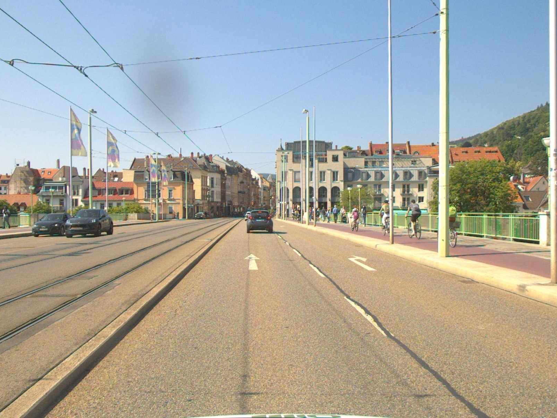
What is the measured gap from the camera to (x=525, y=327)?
296 inches

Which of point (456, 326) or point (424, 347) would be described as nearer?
point (424, 347)

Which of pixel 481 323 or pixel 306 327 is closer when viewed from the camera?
pixel 306 327

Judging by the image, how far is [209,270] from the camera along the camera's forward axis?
1389cm

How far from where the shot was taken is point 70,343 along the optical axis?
5.89 meters

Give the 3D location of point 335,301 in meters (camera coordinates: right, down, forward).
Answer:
(0.95, 1.47, 9.43)

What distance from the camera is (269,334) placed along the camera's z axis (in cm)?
684

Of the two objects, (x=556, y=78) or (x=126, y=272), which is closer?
(x=556, y=78)

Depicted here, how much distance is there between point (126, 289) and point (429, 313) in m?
5.18

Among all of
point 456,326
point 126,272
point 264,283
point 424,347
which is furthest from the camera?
point 126,272

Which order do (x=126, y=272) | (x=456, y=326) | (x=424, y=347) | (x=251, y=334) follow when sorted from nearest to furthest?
(x=424, y=347) < (x=251, y=334) < (x=456, y=326) < (x=126, y=272)

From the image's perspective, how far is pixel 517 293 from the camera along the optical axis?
415 inches

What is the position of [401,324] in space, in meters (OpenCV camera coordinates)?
(1.64, 1.46, 7.55)

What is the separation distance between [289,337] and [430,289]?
503cm

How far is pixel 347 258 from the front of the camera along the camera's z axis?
17.6 m

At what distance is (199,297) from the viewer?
9.63 m

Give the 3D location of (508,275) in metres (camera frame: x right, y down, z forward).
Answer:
(4.64, 1.28, 11.46)

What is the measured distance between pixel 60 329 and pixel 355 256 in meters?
12.7

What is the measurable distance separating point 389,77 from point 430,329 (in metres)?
16.5

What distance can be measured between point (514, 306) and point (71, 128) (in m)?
45.0

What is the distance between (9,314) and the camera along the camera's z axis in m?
7.70

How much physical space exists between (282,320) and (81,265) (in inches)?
322

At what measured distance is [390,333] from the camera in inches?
277
